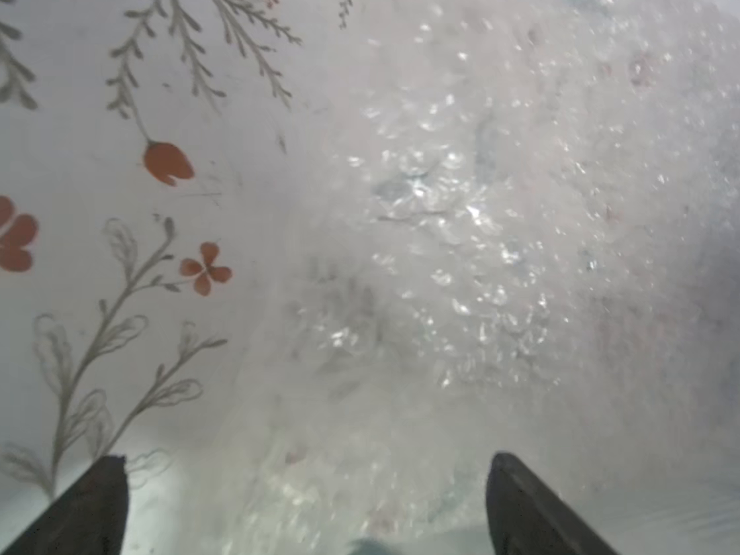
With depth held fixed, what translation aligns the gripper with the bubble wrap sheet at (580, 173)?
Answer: 9.3 centimeters right, 3.2 centimeters up.
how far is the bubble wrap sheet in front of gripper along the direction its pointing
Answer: 8.8 centimeters.
